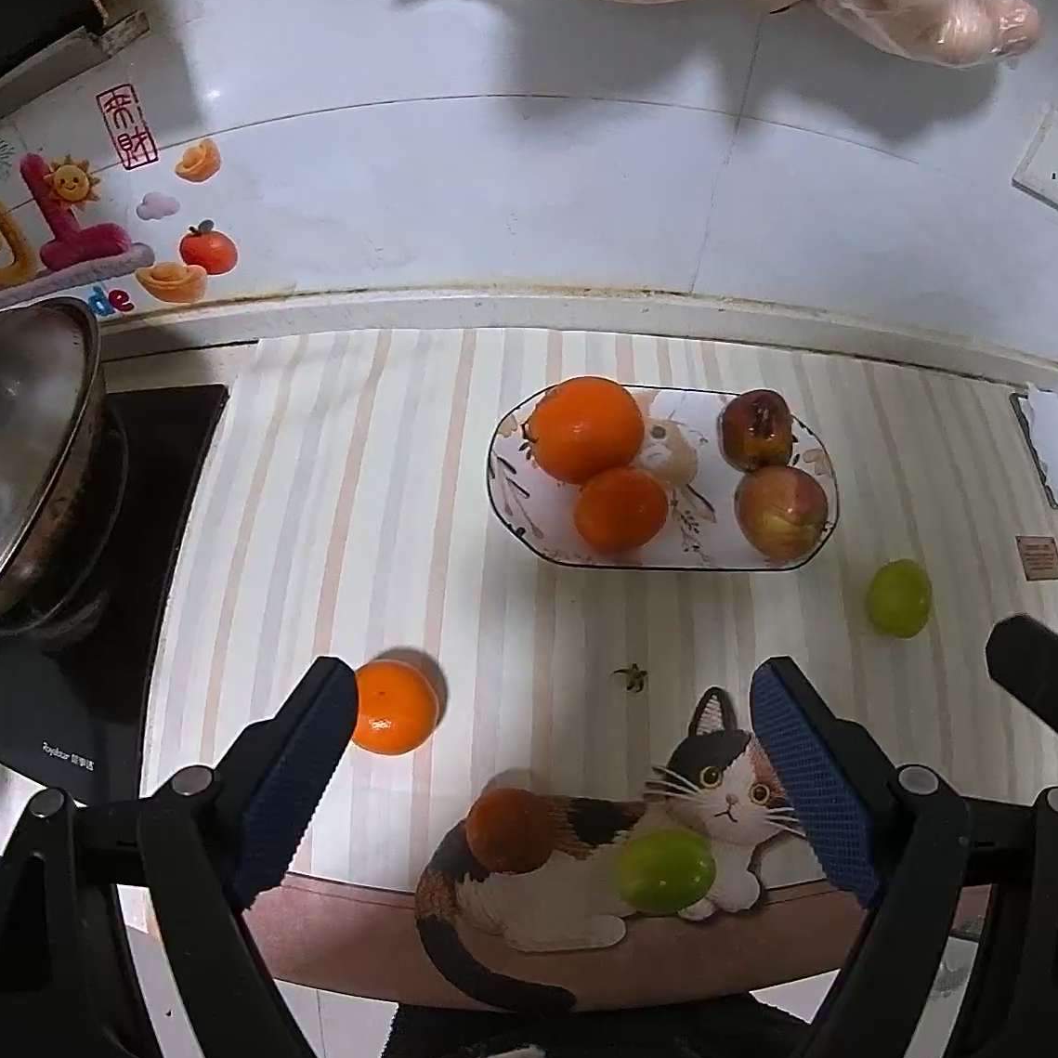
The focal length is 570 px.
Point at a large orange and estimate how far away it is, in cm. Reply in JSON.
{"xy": [621, 509], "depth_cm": 36.7}
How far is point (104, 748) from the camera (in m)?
0.318
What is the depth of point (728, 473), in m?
0.445
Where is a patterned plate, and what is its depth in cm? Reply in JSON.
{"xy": [534, 505], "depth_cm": 42.2}
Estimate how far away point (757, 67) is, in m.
0.282
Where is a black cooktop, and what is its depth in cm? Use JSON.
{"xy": [80, 685], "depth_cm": 33.7}
